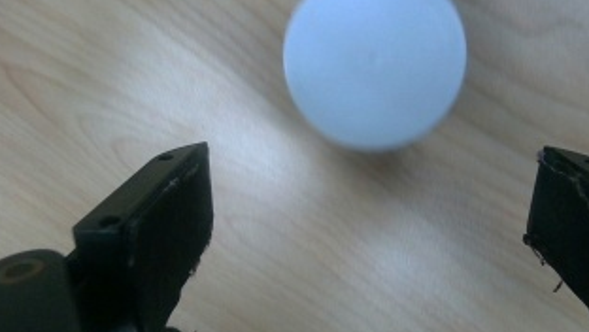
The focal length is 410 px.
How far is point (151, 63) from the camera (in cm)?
14.6
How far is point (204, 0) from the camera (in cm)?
14.0
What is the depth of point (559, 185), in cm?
8.4
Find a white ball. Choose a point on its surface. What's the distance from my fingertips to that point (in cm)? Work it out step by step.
Where the fingertips would meet: at (362, 172), depth ≈ 11.2 cm
White ball: at (374, 55), depth ≈ 9.0 cm
Ahead = object depth - fingertip depth = 9.0 - 11.2 = -2.2 cm
Right of the fingertips ≈ 0.1 cm
Down from the fingertips ≈ -2.7 cm
Straight-line distance = sqrt(ahead^2 + right^2 + down^2) = sqrt((-2.2)^2 + 0.1^2 + (-2.7)^2) = 3.5 cm
